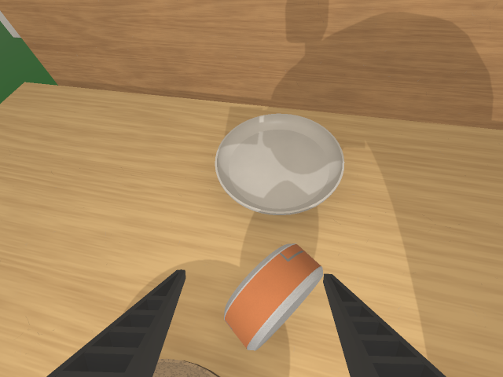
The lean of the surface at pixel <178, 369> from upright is 18°.
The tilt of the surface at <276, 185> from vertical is 90°.
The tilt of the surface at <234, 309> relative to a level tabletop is 49°.
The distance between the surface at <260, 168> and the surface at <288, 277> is 17.6 centimetres.
